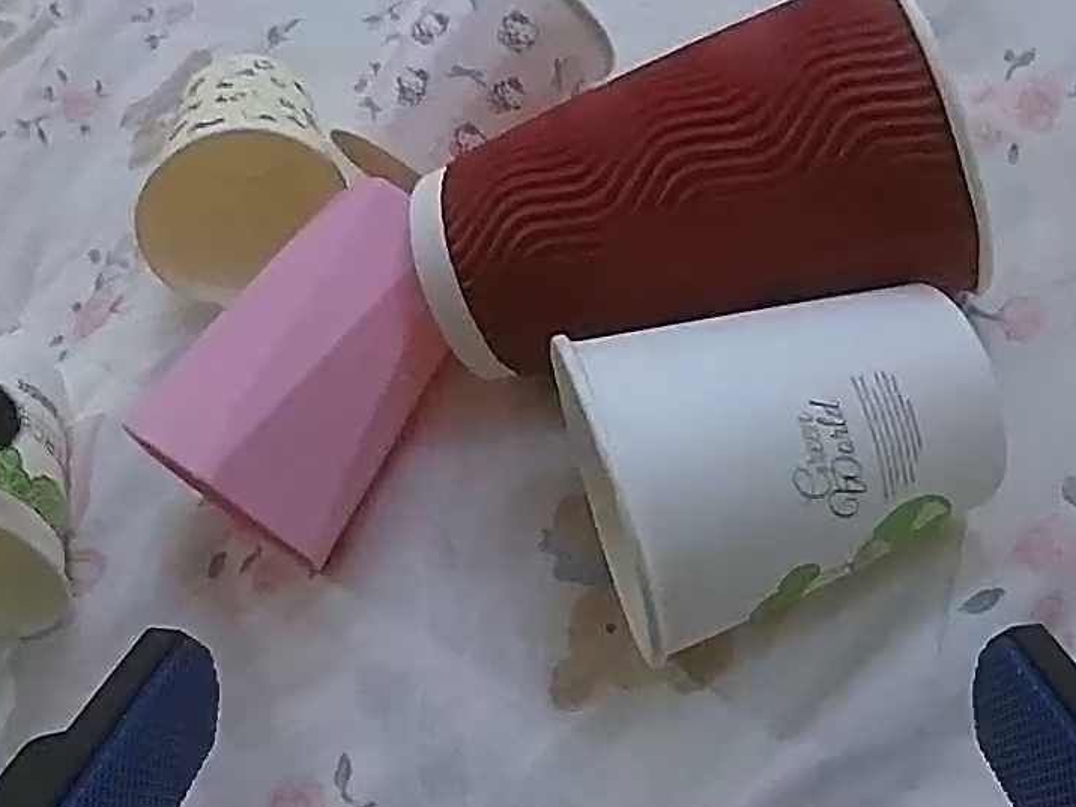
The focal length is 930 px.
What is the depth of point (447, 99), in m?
0.256
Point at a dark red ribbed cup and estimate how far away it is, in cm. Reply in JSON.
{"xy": [794, 157], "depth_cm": 18.9}
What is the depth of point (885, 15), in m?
0.182
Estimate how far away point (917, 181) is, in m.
0.182
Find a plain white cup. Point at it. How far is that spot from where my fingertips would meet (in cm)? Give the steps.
Where the fingertips would meet: pixel (601, 628), depth ≈ 12.9 cm
Plain white cup: pixel (761, 454), depth ≈ 16.2 cm
Ahead = object depth - fingertip depth = 16.2 - 12.9 = 3.3 cm
Right of the fingertips ≈ 2.9 cm
Down from the fingertips ≈ -2.2 cm
Total distance = sqrt(ahead^2 + right^2 + down^2) = sqrt(3.3^2 + 2.9^2 + (-2.2)^2) = 4.9 cm
